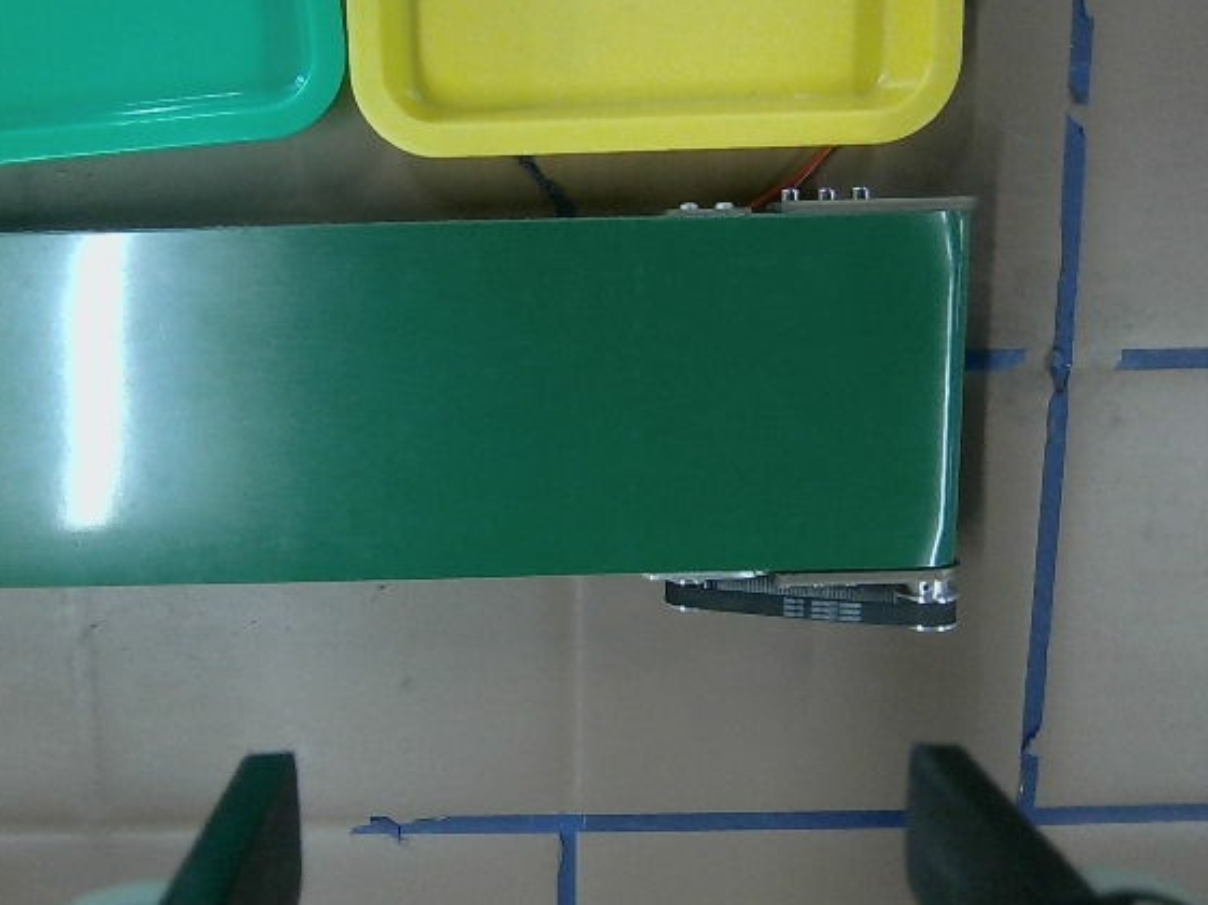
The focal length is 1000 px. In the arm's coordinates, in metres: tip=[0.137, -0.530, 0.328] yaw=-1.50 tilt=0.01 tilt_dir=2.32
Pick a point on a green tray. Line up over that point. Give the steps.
Green tray: at (9, 26)
Spot straight below the gripper: (559, 487)
Offset right in the picture ≈ -0.245 m
Offset up in the picture ≈ 0.207 m
Picture right, in the arm's axes = (cos(yaw), sin(yaw)) = (cos(-1.50), sin(-1.50)) = (0.071, -0.997)
Picture up, in the arm's axes = (-sin(yaw), cos(yaw)) = (0.997, 0.071)
Move = offset right · picture right + offset up · picture up = -0.245 · (0.071, -0.997) + 0.207 · (0.997, 0.071) = (0.189, 0.259) m
Goal = tip + move = (0.137, -0.530) + (0.189, 0.259) = (0.326, -0.271) m
Length of the move = √(0.189² + 0.259²) = 0.321 m
Already lined up (within 0.02 m)? 0.321 ≥ 0.02, so no
